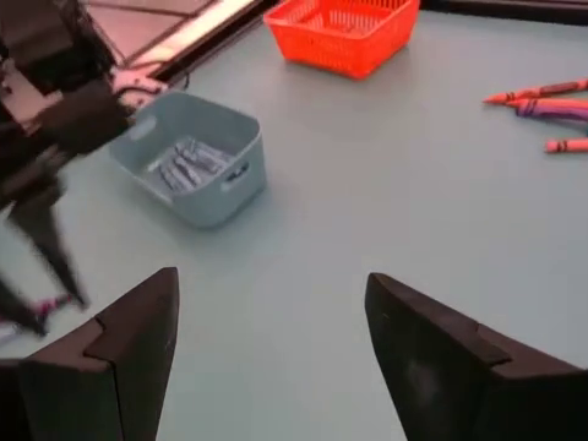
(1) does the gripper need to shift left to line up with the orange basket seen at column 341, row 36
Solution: no
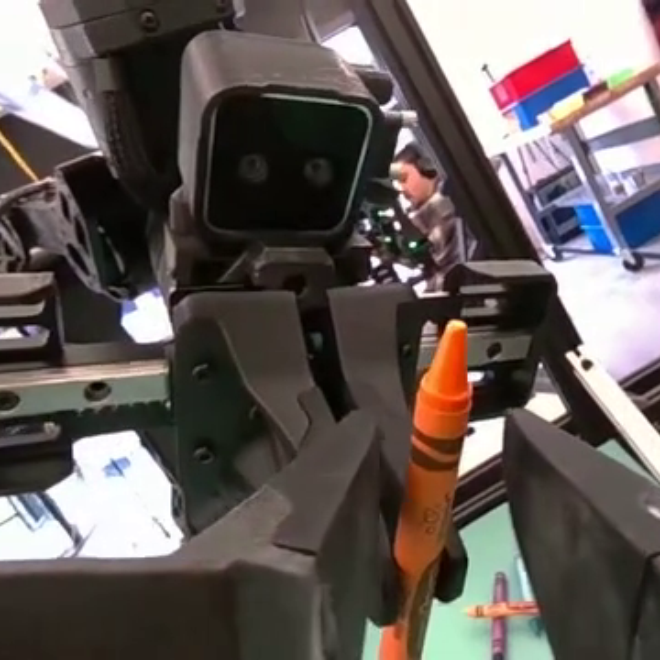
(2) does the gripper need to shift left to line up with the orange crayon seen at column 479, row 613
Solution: no
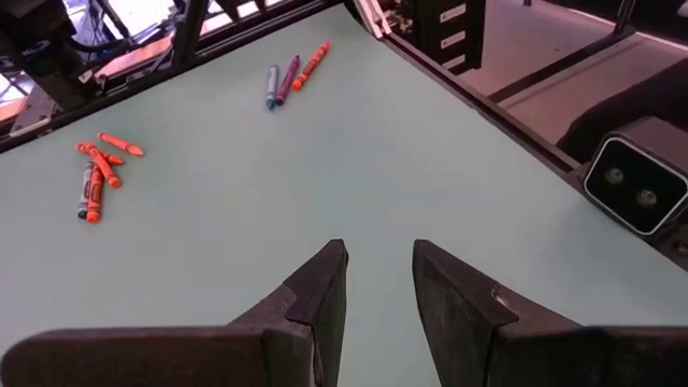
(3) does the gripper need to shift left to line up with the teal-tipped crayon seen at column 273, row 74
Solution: yes
